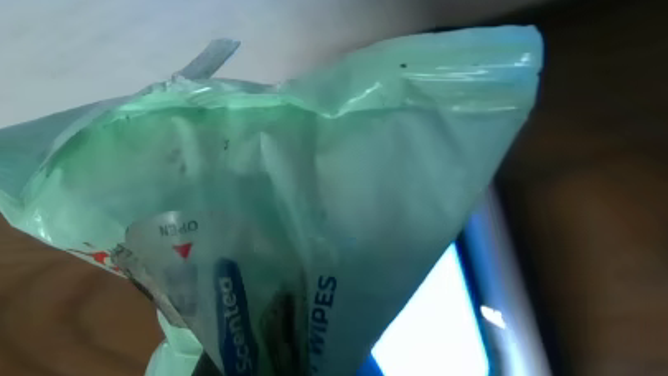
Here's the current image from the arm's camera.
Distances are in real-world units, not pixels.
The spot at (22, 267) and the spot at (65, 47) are 0.186 metres apart.
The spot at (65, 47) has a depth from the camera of 0.222 metres.
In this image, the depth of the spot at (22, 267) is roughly 0.338 metres.
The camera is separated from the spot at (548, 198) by 0.215 metres.
